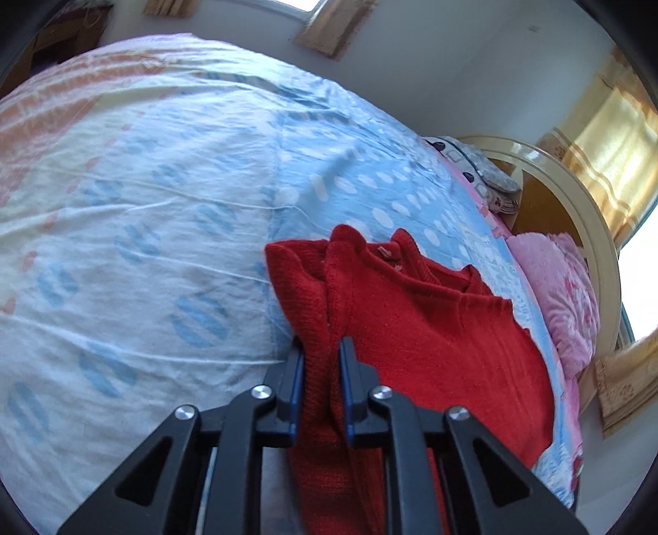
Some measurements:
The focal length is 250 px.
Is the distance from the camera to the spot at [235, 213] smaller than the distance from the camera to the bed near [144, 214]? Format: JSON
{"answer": false}
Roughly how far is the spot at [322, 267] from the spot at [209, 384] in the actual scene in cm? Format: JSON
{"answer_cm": 8.7}
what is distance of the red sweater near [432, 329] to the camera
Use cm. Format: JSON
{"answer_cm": 17.9}
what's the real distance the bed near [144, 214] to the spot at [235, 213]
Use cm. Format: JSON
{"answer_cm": 6.3}
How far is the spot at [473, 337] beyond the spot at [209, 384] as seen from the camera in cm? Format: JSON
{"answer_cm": 10.3}
